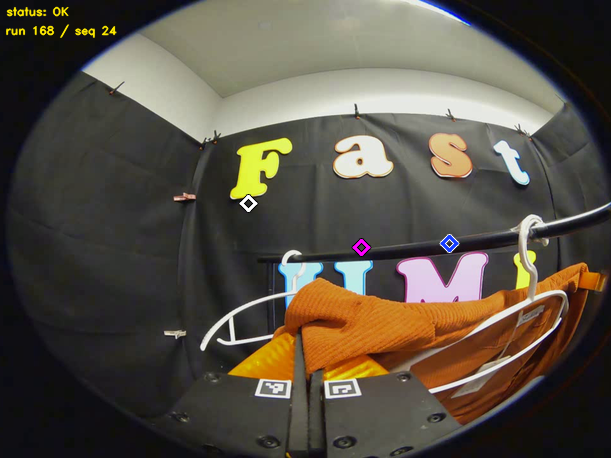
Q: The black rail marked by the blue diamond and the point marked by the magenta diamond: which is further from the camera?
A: The point marked by the magenta diamond
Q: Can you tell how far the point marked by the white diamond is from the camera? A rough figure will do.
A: About 86 centimetres
